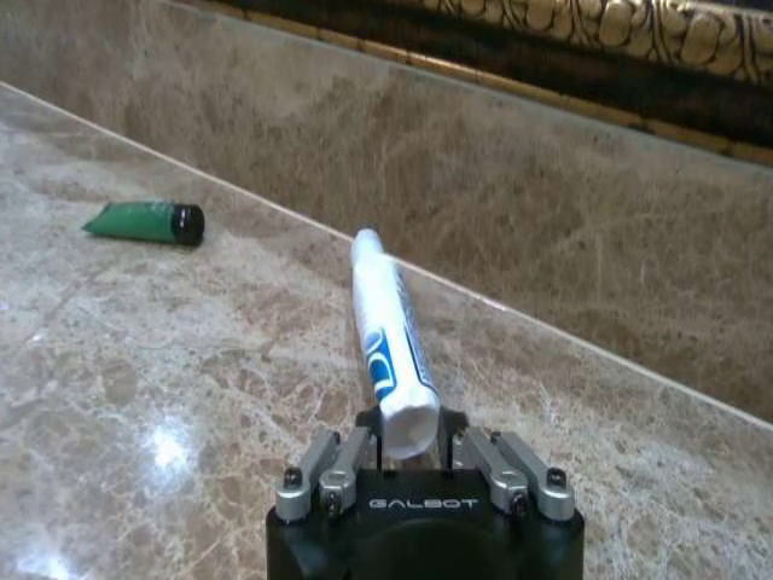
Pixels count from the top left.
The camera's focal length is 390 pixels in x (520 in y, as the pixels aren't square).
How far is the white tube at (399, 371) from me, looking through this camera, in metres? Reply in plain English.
From the viewpoint of this photo, the white tube at (399, 371) is 0.207 metres away.
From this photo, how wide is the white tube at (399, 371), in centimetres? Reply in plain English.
The true width of the white tube at (399, 371) is 3.2 centimetres.
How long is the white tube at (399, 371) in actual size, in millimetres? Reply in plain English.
The longest visible dimension of the white tube at (399, 371) is 149 millimetres.
